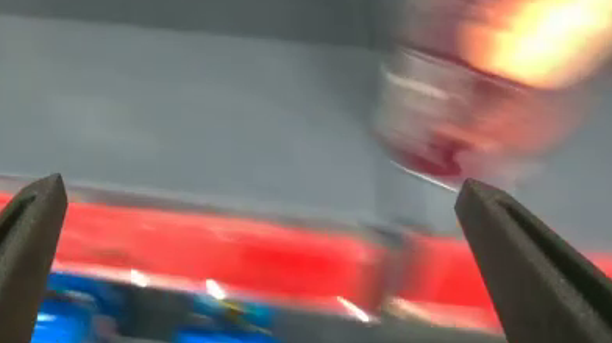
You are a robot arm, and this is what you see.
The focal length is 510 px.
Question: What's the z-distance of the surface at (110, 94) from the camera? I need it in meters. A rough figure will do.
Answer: 0.31 m

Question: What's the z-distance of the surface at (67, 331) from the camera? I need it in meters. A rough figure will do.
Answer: 0.43 m

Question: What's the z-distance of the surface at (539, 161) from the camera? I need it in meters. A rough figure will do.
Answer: 0.33 m

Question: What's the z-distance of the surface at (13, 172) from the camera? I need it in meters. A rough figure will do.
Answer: 0.26 m

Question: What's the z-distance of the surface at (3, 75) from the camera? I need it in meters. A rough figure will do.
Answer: 0.30 m

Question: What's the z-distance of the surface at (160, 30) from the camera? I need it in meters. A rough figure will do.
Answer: 0.35 m

